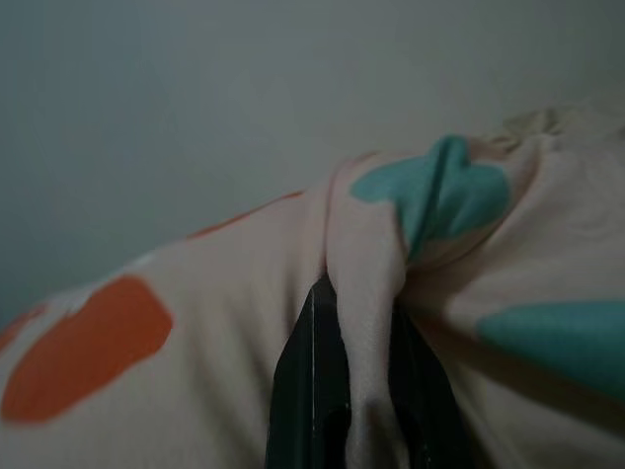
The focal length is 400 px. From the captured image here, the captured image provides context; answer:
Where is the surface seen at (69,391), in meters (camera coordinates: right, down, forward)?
(-0.065, 0.042, 0.107)

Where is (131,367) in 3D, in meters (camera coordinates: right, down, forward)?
(-0.047, 0.035, 0.105)

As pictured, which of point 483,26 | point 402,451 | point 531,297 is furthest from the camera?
point 483,26

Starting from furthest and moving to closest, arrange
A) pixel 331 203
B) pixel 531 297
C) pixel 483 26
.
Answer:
1. pixel 483 26
2. pixel 331 203
3. pixel 531 297

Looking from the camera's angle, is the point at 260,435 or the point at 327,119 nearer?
the point at 260,435

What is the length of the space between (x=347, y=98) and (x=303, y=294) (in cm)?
84.4

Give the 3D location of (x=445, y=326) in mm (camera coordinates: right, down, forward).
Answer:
(33, 22, 97)

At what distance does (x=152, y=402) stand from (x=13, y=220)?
1047 mm

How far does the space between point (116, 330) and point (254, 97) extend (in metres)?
0.830

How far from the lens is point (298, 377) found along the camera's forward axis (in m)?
0.071

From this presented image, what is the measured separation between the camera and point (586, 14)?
0.852 metres

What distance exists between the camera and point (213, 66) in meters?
0.865

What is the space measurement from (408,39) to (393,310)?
924 mm

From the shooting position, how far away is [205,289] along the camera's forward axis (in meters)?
0.124

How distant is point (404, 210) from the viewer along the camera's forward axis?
0.302 feet

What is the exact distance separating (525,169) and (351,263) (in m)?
0.065

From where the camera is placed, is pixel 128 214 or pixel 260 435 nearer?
pixel 260 435

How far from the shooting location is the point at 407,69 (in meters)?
0.875

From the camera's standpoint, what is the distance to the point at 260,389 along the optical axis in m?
0.091

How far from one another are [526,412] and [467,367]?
14 mm

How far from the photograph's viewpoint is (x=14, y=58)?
843 mm

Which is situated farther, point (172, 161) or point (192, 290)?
point (172, 161)

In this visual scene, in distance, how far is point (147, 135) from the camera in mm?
883
